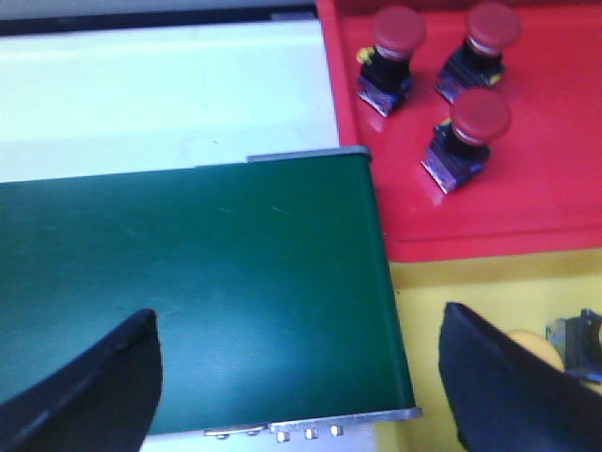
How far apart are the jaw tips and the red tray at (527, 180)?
31.0 centimeters
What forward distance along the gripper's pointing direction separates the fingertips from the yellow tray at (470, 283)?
19.7 centimeters
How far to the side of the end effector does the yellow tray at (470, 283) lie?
right 11.9 centimeters
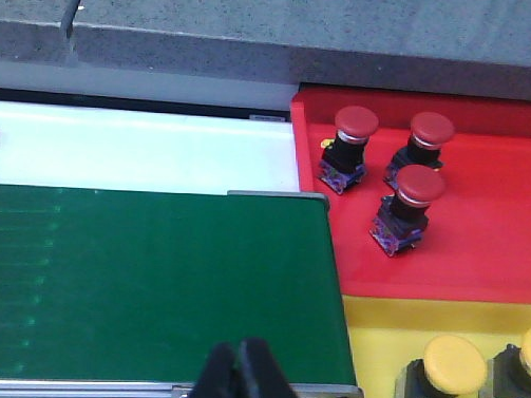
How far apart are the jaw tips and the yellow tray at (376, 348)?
30.5 centimeters
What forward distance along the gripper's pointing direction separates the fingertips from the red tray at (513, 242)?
34.9 centimeters
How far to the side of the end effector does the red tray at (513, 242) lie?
right 24.7 centimeters
